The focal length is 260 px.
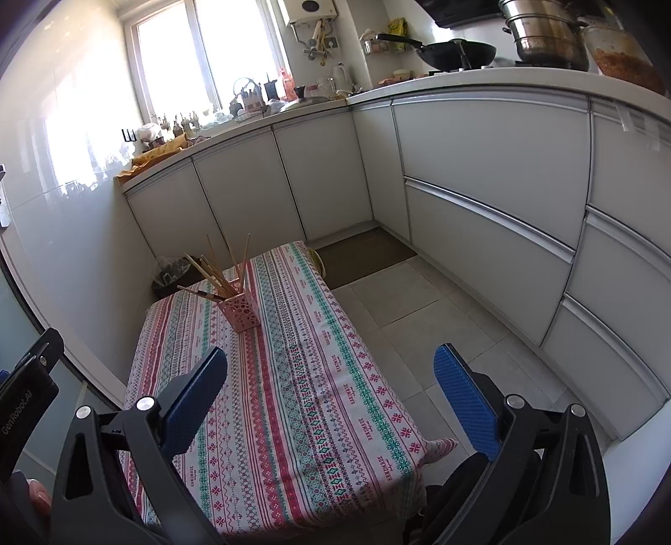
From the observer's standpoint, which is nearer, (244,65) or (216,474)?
(216,474)

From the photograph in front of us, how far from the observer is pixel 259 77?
1342 mm

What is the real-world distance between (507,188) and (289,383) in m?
0.66

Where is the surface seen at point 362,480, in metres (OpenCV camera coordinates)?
(0.042, 0.270, 0.265)

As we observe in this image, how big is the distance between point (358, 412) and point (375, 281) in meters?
0.80

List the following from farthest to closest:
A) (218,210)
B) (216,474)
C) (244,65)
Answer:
(244,65) > (218,210) > (216,474)

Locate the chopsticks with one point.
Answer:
[218, 273]

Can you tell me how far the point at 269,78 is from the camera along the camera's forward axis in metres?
1.35

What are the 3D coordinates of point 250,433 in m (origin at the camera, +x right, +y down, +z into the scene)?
(-0.134, 0.261, 0.361)

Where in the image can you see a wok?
[456,52]

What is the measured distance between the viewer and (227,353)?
536 millimetres

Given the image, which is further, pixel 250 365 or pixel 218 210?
pixel 218 210

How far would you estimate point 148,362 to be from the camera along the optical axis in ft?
1.79

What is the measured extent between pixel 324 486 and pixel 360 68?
6.077 feet

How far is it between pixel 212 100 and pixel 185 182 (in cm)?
85.3

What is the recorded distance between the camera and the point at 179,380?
0.265 ft

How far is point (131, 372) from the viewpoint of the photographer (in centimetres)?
51.5

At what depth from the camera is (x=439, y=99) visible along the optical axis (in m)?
0.56

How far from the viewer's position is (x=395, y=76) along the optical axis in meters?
1.20
